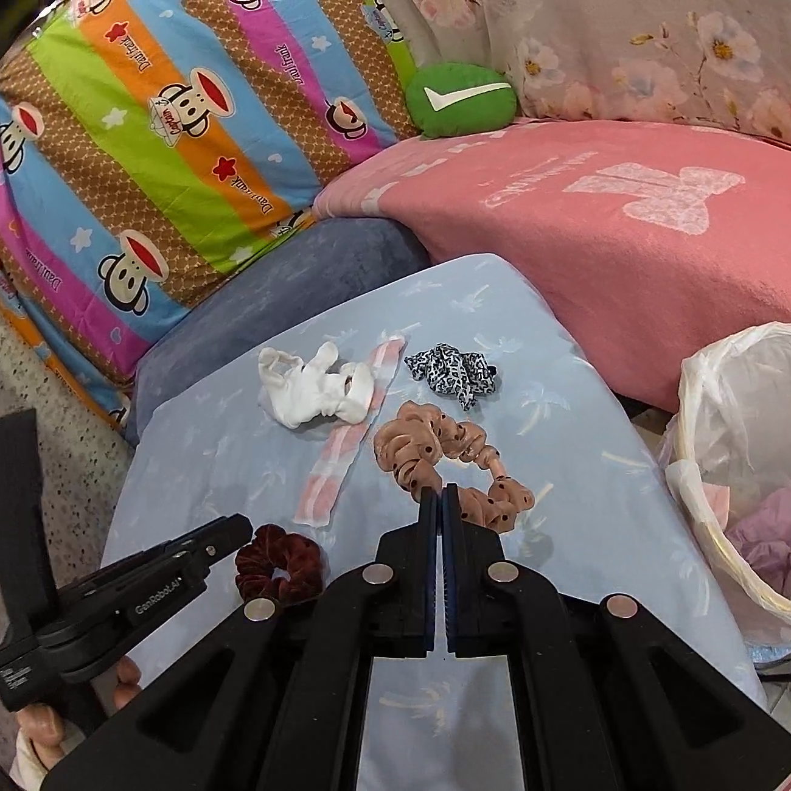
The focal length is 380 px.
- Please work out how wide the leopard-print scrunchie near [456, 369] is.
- About 0.041 m
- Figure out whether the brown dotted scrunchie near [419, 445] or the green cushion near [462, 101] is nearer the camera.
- The brown dotted scrunchie
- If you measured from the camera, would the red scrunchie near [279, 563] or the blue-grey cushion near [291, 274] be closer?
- The red scrunchie
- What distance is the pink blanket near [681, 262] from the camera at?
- About 0.298 m
